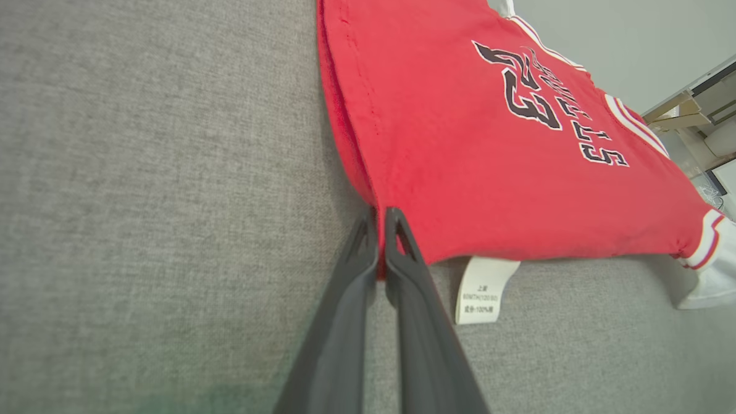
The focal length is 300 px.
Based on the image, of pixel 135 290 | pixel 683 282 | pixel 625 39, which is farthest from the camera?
pixel 625 39

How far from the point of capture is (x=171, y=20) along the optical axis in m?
0.120

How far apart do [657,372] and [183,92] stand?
315 millimetres

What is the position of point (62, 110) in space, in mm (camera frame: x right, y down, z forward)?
(-94, -30, 89)

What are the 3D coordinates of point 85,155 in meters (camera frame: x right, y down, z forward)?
(-0.084, -0.015, 0.088)

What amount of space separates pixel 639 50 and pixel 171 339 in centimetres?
110.9

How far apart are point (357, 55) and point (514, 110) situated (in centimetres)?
12.9

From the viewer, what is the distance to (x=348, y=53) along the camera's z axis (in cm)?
15.9

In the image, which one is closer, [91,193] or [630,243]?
[91,193]

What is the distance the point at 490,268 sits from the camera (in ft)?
0.468

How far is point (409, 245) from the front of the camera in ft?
0.291

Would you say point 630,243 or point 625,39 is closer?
point 630,243

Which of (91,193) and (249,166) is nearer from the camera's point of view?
(91,193)

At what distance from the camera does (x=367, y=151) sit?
0.126 metres

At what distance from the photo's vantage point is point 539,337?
0.147m

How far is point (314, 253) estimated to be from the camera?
0.358ft

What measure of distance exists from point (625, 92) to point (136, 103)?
3.939 feet

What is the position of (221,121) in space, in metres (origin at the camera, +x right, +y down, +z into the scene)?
(-0.055, -0.032, 0.112)

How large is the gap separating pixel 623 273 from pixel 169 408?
26.9 centimetres

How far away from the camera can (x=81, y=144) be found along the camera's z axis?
88 millimetres

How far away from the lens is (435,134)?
165 mm

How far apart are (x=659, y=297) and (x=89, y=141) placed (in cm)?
35.3

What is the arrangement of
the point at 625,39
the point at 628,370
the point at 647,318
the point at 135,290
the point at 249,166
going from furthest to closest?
the point at 625,39 → the point at 647,318 → the point at 628,370 → the point at 249,166 → the point at 135,290
